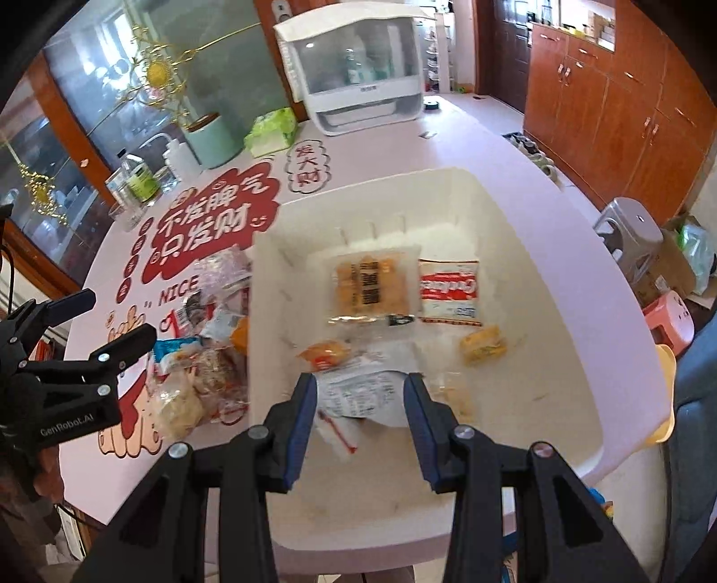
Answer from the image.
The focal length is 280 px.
Operator: How much distance separates the camera from the white bin at column 532, row 329?
1. 33 cm
2. 13 cm
3. 9 cm
4. 21 cm
Robot: 4. 21 cm
Operator: Between pixel column 460, row 459 and the white bin at column 532, row 329, what's the distance?
1. 56 cm
2. 19 cm
3. 33 cm
Robot: 2. 19 cm
Operator: Give the depth of pixel column 222, row 91 relative to the camera.
1. 48 cm
2. 474 cm
3. 103 cm
4. 221 cm
Robot: 1. 48 cm
Operator: Need to know if pixel column 494, row 271 is further from the camera than pixel column 359, row 367.
1. No
2. Yes
Robot: 2. Yes
Operator: In three-dimensional space, how far apart are pixel column 485, row 454 and pixel column 359, row 367?
1. 6 cm
2. 10 cm
3. 16 cm
Robot: 3. 16 cm
Operator: Given pixel column 570, row 252 and pixel column 460, row 459, return the one closer to the camera.
1. pixel column 570, row 252
2. pixel column 460, row 459
Robot: 2. pixel column 460, row 459
Operator: Estimate depth: pixel column 424, row 285.
1. 14 cm
2. 56 cm
3. 28 cm
4. 7 cm
Robot: 3. 28 cm
